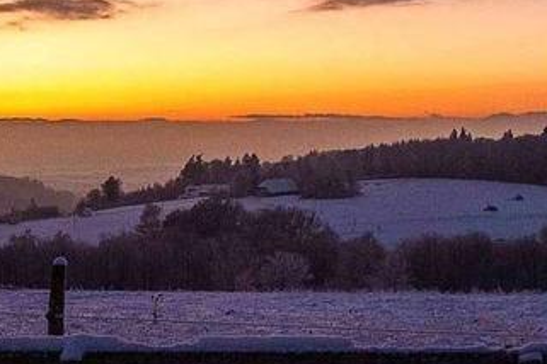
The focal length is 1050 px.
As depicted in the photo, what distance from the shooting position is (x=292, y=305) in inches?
830

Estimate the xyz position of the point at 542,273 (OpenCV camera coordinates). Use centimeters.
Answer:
(1244, 421, 4815)

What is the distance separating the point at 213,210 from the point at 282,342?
55916mm

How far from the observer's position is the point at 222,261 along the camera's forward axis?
149 feet

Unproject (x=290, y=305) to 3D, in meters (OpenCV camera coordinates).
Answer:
(0.35, 2.50, 21.11)

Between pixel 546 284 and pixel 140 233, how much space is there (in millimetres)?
20775

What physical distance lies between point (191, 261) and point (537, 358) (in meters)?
40.4

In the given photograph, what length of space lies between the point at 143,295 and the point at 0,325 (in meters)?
9.15

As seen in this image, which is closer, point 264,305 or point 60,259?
point 60,259

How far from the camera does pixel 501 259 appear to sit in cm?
4897

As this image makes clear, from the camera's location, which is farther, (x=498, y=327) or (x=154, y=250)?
(x=154, y=250)

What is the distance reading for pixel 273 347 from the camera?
4.19 metres

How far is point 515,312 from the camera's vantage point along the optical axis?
1912cm

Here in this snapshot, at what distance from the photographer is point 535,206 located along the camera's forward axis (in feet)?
256

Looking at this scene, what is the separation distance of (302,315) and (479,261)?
106 feet

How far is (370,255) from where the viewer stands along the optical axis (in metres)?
48.5

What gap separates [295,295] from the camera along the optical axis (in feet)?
80.5

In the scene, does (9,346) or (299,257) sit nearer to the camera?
(9,346)

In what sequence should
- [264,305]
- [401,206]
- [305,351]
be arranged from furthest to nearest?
[401,206]
[264,305]
[305,351]

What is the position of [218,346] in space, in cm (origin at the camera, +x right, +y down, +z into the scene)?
(-22, 68, 428)

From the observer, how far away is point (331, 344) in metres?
4.22

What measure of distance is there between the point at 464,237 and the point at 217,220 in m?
14.7

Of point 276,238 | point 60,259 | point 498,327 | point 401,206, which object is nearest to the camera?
point 60,259
